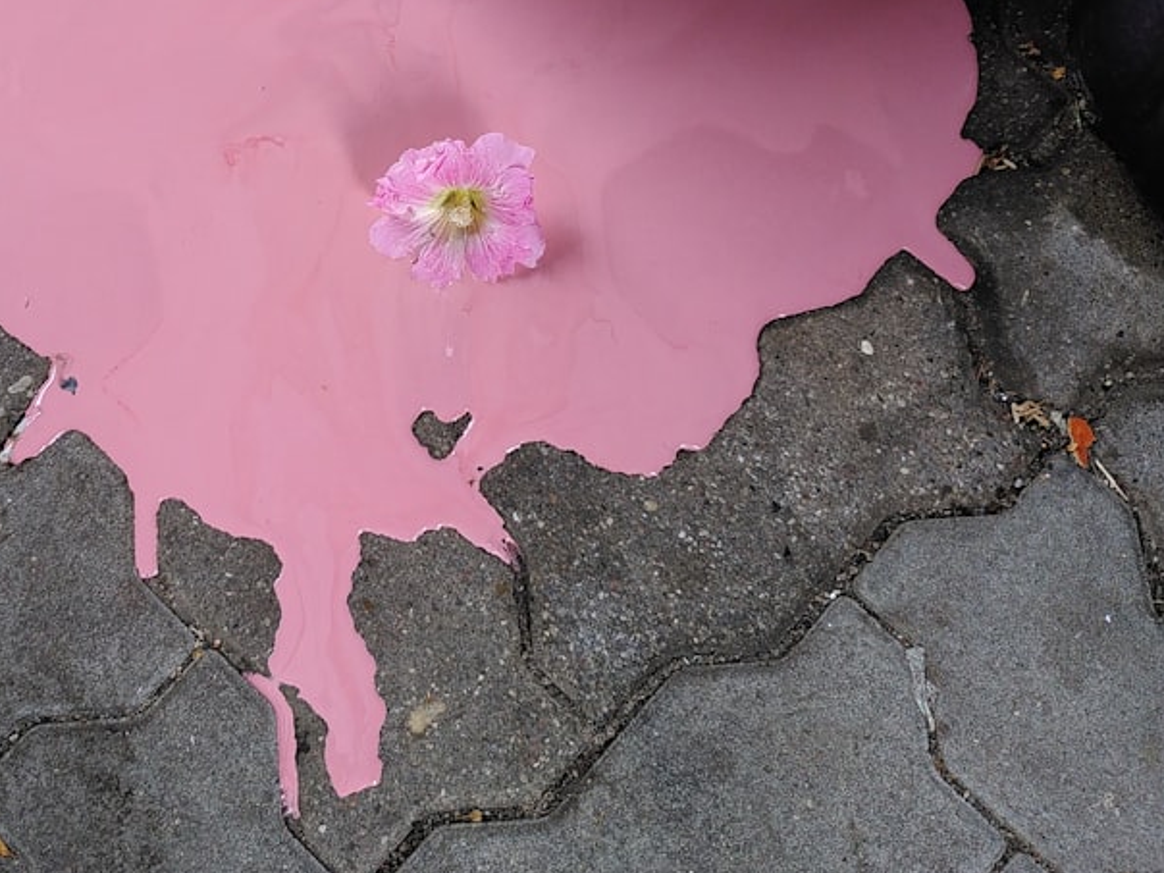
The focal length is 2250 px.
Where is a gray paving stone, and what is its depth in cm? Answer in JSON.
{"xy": [758, 496], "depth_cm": 90.6}
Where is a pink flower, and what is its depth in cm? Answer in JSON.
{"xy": [459, 211], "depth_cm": 92.2}
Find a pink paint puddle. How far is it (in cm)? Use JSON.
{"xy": [268, 132], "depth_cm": 96.3}
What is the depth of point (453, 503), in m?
0.910
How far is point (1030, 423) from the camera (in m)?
0.912
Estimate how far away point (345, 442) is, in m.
0.919
